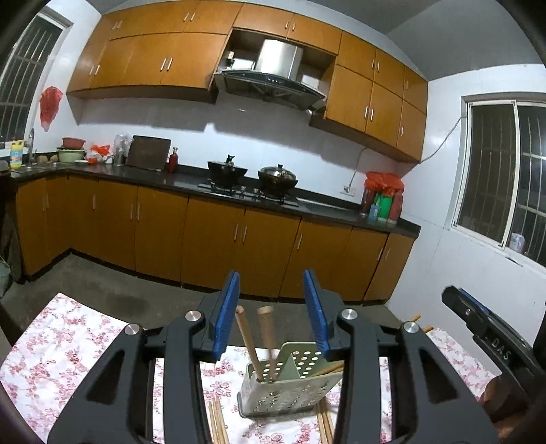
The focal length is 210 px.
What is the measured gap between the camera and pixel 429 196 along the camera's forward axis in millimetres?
1562

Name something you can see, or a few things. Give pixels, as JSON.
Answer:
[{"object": "perforated utensil holder", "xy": [287, 379]}, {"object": "floral tablecloth", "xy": [51, 352]}]

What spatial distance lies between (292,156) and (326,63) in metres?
0.993

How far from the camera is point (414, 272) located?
5.218 feet

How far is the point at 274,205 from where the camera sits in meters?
1.403

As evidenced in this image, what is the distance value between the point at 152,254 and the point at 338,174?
180.5 cm

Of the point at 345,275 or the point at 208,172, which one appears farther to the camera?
the point at 208,172

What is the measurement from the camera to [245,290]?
1.540m

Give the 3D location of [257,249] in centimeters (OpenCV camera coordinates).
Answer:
(-10.3, 18.8, 145.2)

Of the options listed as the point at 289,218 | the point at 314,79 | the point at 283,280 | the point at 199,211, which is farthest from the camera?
the point at 314,79

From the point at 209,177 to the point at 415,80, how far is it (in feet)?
7.782

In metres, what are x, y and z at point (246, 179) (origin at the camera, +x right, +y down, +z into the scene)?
(-0.226, -0.373, 1.836)

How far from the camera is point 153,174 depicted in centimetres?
145.5

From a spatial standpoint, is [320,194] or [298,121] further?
[320,194]

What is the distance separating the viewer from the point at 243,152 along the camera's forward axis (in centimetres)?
180.7

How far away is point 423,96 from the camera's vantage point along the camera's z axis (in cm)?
150.3

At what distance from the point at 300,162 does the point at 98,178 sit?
5.693 ft

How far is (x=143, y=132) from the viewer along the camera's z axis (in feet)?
5.262
